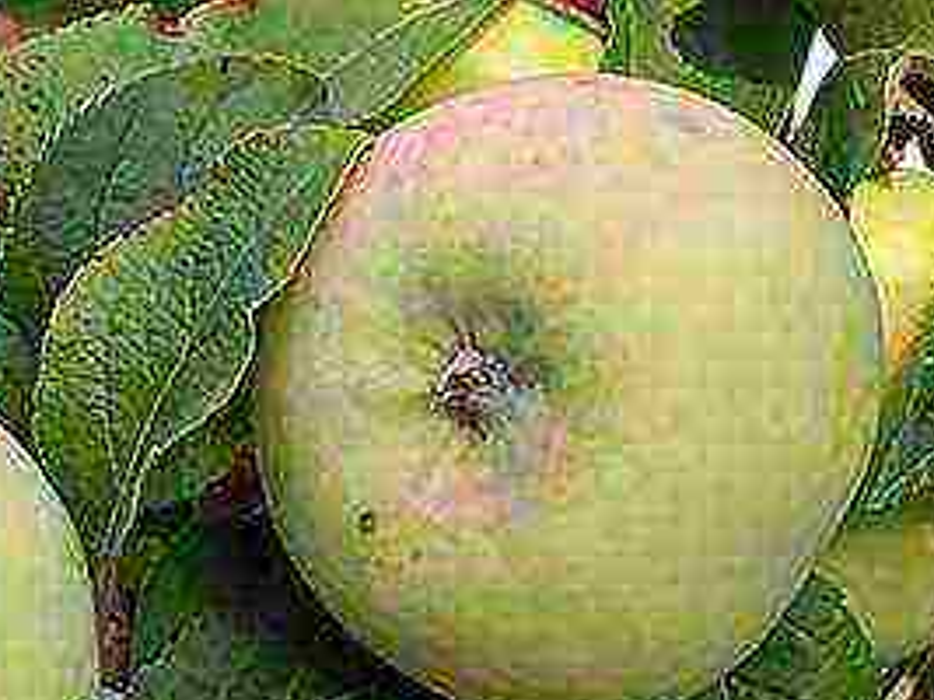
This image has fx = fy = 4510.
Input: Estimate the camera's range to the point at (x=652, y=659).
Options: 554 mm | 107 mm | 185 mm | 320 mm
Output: 554 mm
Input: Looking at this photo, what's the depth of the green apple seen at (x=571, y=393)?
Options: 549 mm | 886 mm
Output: 549 mm
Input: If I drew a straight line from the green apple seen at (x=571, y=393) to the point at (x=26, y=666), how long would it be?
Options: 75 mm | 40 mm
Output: 75 mm
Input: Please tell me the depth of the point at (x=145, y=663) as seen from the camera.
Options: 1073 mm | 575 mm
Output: 575 mm
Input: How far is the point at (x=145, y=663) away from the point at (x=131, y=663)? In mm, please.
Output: 6 mm
